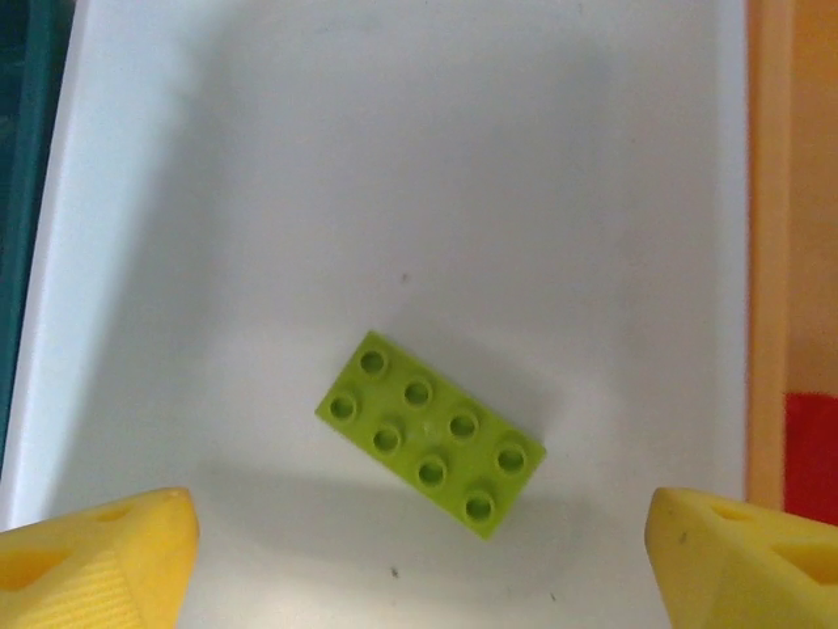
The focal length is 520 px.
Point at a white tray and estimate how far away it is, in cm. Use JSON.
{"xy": [263, 197], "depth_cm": 18.8}
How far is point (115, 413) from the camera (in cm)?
14.8
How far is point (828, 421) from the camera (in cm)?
13.1
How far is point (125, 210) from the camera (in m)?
0.148
